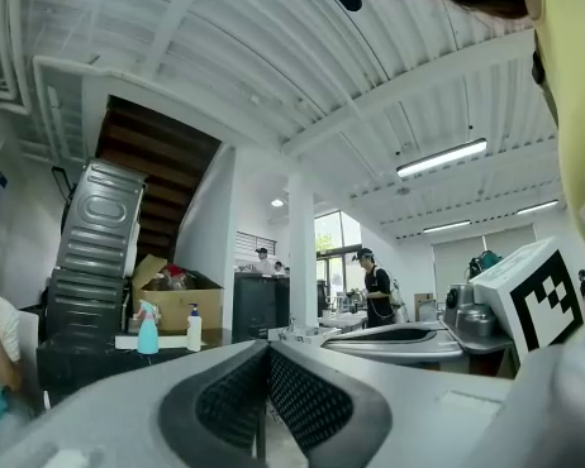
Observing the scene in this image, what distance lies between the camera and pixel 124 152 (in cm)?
156.1

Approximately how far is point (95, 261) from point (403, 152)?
344.7 cm

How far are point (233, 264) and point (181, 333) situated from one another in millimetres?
796

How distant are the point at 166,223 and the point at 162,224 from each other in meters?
0.061

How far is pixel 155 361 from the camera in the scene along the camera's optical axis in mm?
475

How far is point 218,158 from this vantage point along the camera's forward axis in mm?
2221

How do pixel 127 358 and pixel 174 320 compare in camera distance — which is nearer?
pixel 127 358

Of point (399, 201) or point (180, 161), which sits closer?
point (180, 161)

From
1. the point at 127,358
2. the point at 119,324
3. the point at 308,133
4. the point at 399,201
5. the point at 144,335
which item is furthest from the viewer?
the point at 399,201

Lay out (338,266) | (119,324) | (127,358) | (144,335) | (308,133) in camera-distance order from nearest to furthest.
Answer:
(127,358) → (144,335) → (119,324) → (308,133) → (338,266)

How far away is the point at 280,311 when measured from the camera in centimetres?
207.9

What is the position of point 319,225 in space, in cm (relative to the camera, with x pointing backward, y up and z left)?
(-797.1, 34.5, -113.0)

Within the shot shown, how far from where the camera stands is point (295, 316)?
1962 mm

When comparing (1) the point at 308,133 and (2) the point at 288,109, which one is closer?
(2) the point at 288,109

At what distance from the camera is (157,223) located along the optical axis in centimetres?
230.8

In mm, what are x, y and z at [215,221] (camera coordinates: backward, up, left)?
(-1895, 135, 797)

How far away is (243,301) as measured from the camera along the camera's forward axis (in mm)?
1736

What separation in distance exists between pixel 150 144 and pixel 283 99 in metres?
1.462

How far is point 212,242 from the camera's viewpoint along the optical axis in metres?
1.857

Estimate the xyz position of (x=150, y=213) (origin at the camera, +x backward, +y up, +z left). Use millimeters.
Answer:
(-2086, 309, 1843)

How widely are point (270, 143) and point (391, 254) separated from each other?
5901 mm

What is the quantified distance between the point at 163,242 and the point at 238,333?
1896 mm

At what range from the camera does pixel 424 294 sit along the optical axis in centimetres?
530.9
